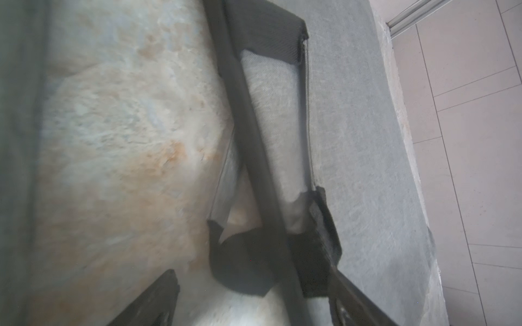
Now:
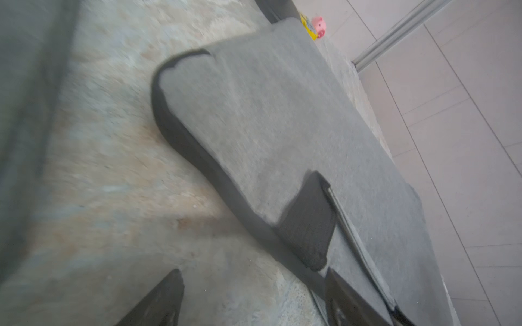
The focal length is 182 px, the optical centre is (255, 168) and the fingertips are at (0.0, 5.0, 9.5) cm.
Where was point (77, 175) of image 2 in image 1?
[75, 232]
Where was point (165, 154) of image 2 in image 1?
[173, 184]
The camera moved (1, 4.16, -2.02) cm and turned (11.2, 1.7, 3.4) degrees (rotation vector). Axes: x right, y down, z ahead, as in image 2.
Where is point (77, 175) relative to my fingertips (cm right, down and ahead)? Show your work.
In image 1: (75, 232)
Lens distortion: small
With the camera's turn undone = (75, 232) rotated by (-11.2, -1.7, -3.4) degrees = (50, 291)
Disparity in y = 291 - 175 = 116 px
Pixels from centre = 291 - 168 = 123 px
Depth = (focal length * move down - pixels from centre * move ahead) / disparity = (182 * 4.16 - 123 * (-2.02)) / 116 = (757.12 - (-248.46)) / 116 = 1005.58 / 116 = 8.7 cm
Right of the camera = (x - centre x) * depth / focal length = (77 - 255) * 8.7 / 182 = -8.5 cm
Down from the camera = (y - centre y) * depth / focal length = (175 - 168) * 8.7 / 182 = 0.3 cm
From the fingertips = (right, down, depth) - fingertips = (-8.5, 0.3, 8.7) - (0.0, 5.0, 9.5) = (-8.5, -4.7, -0.8) cm
Between the fingers? no
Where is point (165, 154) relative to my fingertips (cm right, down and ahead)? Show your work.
In image 1: (173, 184)
Lens distortion: small
With the camera's turn undone = (173, 184) rotated by (-11.2, -1.7, -3.4) degrees = (165, 227)
Disparity in y = 227 - 154 = 73 px
Pixels from centre = 227 - 168 = 59 px
Depth = (focal length * move down - pixels from centre * move ahead) / disparity = (182 * 4.16 - 59 * (-2.02)) / 73 = (757.12 - (-119.18)) / 73 = 876.3 / 73 = 12.0 cm
Right of the camera = (x - centre x) * depth / focal length = (165 - 255) * 12.0 / 182 = -5.9 cm
Down from the camera = (y - centre y) * depth / focal length = (154 - 168) * 12.0 / 182 = -0.9 cm
From the fingertips = (right, down, depth) - fingertips = (-5.9, -0.9, 12.0) - (0.0, 5.0, 9.5) = (-5.9, -5.9, 2.5) cm
Between the fingers? no
